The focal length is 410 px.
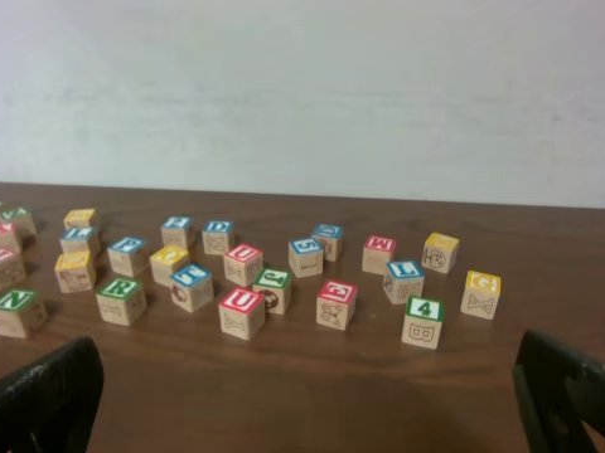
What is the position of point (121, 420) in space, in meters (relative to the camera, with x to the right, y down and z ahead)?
(-0.128, 0.138, 0.288)

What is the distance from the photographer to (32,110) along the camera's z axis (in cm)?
62.0

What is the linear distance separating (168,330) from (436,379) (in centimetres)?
23.4

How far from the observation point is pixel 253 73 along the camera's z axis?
56.4cm

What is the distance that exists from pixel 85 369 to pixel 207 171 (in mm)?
573

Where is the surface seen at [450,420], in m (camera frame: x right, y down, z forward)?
(0.105, 0.138, 0.288)

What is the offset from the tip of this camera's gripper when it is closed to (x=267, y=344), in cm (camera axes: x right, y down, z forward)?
(-2.9, 6.8, 26.1)

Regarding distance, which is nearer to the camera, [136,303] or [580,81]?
[136,303]

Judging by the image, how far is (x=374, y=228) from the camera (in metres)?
0.544

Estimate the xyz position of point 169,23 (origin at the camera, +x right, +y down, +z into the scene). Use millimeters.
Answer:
(-179, -274, 545)

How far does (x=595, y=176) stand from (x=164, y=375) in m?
0.617

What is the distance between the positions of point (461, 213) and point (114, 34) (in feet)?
1.795

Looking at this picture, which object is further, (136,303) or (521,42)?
(521,42)

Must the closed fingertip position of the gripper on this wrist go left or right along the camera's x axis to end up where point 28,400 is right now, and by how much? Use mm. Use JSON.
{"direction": "left", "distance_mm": 47}

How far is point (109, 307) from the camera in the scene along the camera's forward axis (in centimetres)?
36.9

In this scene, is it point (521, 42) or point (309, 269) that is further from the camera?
point (521, 42)

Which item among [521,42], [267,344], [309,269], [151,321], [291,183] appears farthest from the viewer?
[291,183]

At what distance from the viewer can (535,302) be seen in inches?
16.04

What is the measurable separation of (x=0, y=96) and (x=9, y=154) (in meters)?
0.093

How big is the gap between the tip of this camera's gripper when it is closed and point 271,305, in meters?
0.296

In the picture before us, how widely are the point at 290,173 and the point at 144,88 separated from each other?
0.245m

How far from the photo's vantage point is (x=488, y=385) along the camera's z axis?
0.315m

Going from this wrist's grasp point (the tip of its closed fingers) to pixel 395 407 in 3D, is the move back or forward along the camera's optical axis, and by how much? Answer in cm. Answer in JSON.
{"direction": "forward", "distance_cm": 20.4}

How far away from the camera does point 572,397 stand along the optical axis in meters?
0.075

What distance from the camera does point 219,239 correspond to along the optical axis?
471 mm

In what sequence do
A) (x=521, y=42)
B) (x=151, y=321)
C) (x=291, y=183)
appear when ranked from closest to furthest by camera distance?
(x=151, y=321)
(x=521, y=42)
(x=291, y=183)

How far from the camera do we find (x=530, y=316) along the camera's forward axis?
38.8cm
